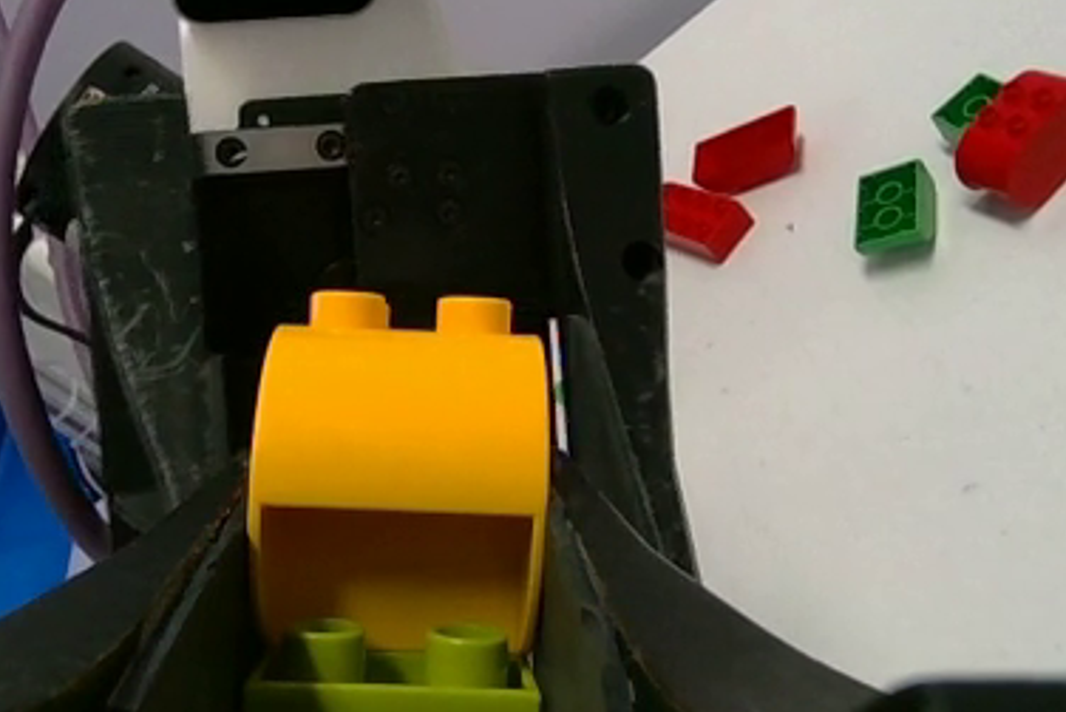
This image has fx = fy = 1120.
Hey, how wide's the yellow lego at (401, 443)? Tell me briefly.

I'd put it at 31 millimetres.

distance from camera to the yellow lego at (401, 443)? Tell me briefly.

It's roughly 119 millimetres from the lens.

